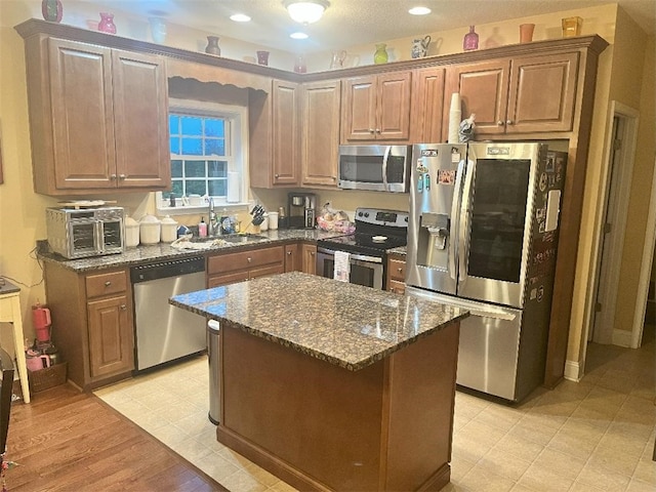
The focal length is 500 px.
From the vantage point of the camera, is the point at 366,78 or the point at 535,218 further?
the point at 366,78

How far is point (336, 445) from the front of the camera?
223 cm

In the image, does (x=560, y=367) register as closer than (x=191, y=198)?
Yes

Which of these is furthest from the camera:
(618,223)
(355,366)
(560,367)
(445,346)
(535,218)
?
(618,223)

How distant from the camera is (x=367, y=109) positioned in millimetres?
4387

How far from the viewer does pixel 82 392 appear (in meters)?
3.38

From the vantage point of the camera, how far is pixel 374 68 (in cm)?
427

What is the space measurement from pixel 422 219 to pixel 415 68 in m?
1.33

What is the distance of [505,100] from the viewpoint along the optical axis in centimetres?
353

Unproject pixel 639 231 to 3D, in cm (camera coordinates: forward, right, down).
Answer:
(433, 271, -13)

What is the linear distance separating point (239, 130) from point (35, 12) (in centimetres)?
191

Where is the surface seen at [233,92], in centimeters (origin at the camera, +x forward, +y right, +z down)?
(468, -89, -144)

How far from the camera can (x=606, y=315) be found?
178 inches

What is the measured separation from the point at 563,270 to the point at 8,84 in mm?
3984

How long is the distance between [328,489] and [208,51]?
11.4 ft

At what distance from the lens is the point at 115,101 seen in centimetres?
351

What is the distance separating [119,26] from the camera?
3.77m

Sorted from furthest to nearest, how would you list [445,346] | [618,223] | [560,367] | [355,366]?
[618,223], [560,367], [445,346], [355,366]

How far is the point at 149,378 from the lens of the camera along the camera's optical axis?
3.63 m

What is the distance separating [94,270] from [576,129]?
330 cm

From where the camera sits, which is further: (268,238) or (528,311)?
(268,238)

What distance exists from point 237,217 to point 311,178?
82 centimetres

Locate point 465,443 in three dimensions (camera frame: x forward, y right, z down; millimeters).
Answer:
(2895, 804, 1151)
